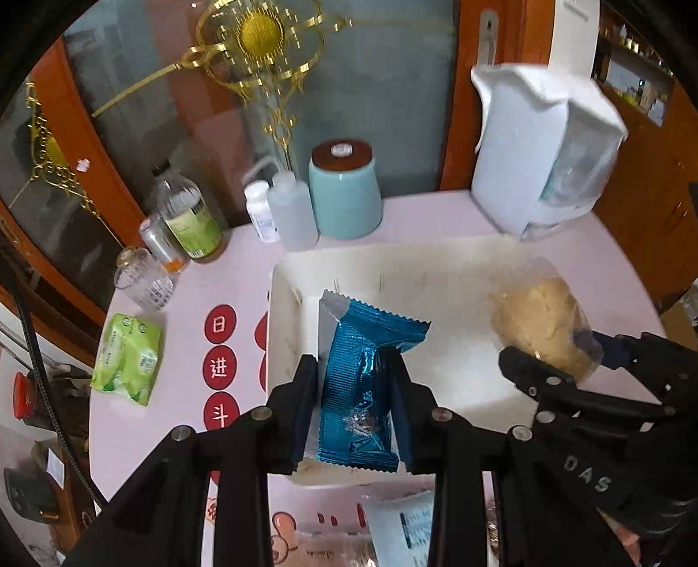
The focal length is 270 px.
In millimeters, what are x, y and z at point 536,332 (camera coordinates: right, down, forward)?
(104, 26, 123)

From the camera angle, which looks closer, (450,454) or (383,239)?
(450,454)

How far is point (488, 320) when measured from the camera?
340mm

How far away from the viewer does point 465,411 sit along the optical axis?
274mm

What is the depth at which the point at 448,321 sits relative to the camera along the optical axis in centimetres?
34.4

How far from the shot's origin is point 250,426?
0.232 ft

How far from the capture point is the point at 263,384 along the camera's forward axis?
0.312 metres

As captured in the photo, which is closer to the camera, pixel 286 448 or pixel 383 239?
pixel 286 448

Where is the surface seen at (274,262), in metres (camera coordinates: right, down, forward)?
(-0.119, -0.034, 0.423)

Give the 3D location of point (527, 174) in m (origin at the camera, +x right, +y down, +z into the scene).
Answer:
(0.253, -0.158, 0.302)

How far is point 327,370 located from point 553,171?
17.72 inches

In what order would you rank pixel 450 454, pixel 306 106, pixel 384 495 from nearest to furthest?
pixel 450 454 → pixel 384 495 → pixel 306 106

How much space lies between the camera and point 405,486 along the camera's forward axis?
23.3 centimetres

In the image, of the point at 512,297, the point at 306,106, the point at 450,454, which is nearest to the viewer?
the point at 450,454

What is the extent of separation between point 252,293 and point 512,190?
43.0 cm

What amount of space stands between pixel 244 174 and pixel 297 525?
1.742 ft

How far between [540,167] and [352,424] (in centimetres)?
37.9

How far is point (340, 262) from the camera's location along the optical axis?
0.327 m

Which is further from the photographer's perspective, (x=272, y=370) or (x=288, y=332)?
(x=288, y=332)

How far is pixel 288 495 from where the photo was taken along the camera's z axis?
0.232m

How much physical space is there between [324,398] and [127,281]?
1.472ft

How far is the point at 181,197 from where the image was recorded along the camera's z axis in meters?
0.339

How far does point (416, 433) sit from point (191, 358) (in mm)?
369
